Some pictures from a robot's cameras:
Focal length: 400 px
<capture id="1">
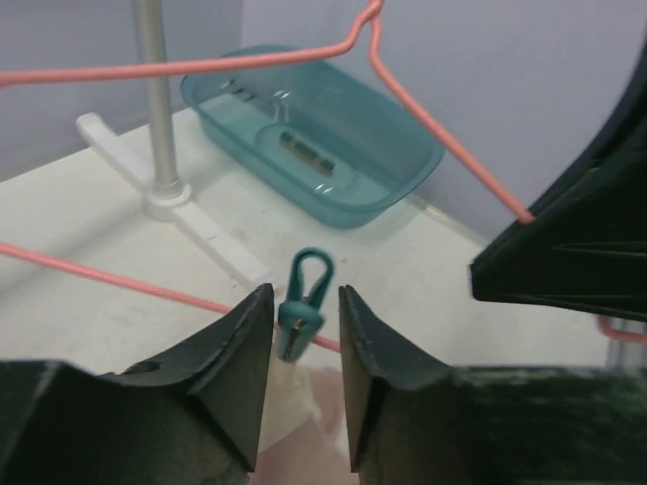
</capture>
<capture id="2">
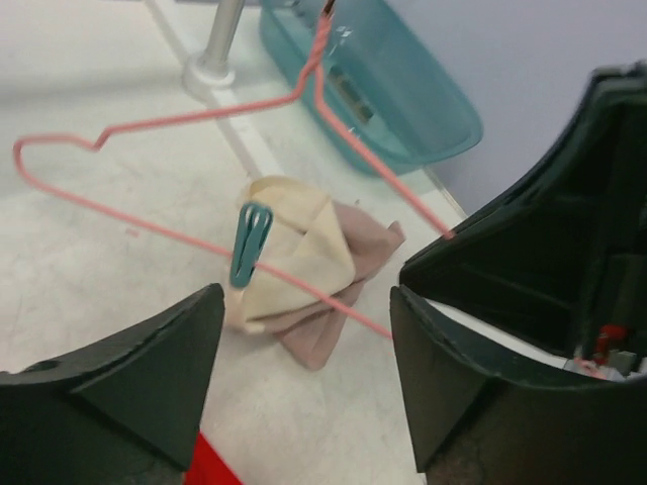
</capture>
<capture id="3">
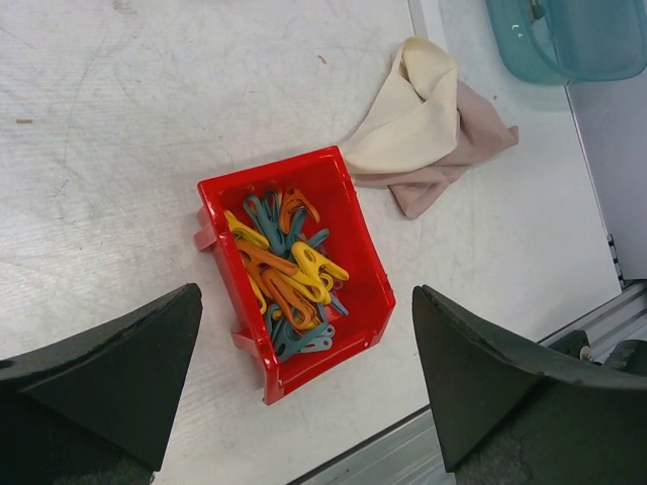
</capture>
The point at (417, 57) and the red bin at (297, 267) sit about 297 mm from each other.
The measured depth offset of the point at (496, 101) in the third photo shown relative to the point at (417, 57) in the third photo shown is 85 mm.
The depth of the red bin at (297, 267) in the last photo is 338 mm.
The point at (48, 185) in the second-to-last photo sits 327 mm from the camera.
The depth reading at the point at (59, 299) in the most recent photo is 293 mm.
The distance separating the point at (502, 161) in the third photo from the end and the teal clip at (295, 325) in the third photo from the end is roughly 516 mm.
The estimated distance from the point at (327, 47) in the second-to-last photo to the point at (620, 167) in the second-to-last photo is 638 mm.
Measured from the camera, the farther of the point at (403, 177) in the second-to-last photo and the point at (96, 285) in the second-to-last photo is the point at (403, 177) in the second-to-last photo.
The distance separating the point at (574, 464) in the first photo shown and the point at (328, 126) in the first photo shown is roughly 673 mm.
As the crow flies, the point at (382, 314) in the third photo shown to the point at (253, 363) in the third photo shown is 121 mm.
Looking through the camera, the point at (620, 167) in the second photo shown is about 116 mm away.
